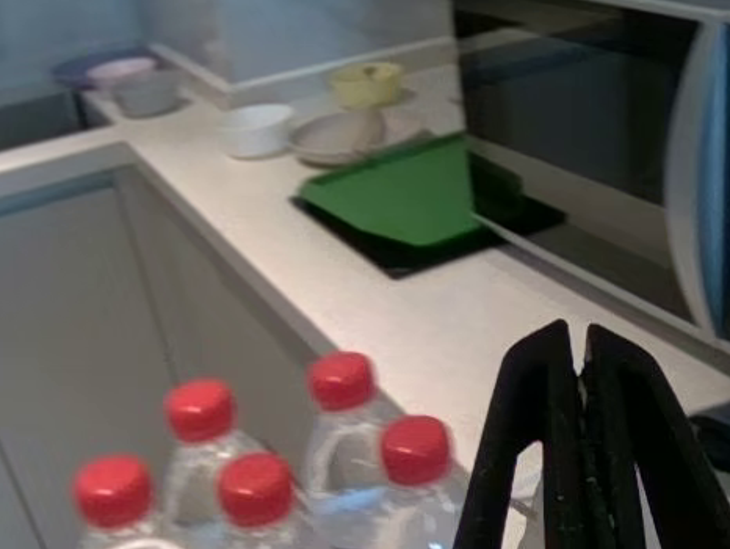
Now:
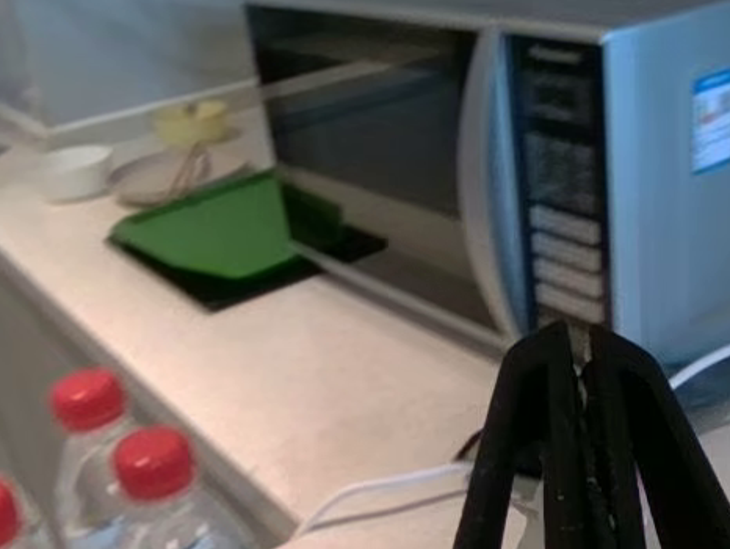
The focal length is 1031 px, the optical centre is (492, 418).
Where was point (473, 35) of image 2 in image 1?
[695, 25]
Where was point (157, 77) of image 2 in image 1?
[335, 37]
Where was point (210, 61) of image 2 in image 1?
[387, 23]
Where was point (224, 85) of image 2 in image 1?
[397, 46]
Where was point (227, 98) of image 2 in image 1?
[402, 60]
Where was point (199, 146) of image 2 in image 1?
[376, 108]
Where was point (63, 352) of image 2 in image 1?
[248, 309]
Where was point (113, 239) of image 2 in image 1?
[297, 198]
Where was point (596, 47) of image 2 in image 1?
out of view
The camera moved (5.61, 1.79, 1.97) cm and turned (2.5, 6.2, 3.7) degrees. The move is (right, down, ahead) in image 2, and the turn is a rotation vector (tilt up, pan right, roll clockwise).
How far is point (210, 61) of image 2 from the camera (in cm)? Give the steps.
In image 1: (387, 23)
Lens distortion: small
With the camera's turn undone = (387, 23) rotated by (-2.5, -6.2, -3.7) degrees = (251, 78)
Disparity in x = 251 - 210 = 41 px
Pixels from centre = 251 - 492 = -241 px
Depth = (focal length * move right - pixels from centre * move ahead) / disparity = (1031 * 5.61 - (-241) * 1.97) / 41 = (5783.91 - (-474.77)) / 41 = 6258.68 / 41 = 152.7 cm
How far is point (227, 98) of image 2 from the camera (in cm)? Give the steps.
In image 1: (402, 60)
Lens distortion: small
With the camera's turn undone = (402, 60) rotated by (-2.5, -6.2, -3.7) degrees = (268, 114)
Disparity in x = 268 - 227 = 41 px
Pixels from centre = 268 - 492 = -224 px
Depth = (focal length * move right - pixels from centre * move ahead) / disparity = (1031 * 5.61 - (-224) * 1.97) / 41 = (5783.91 - (-441.28)) / 41 = 6225.19 / 41 = 151.8 cm
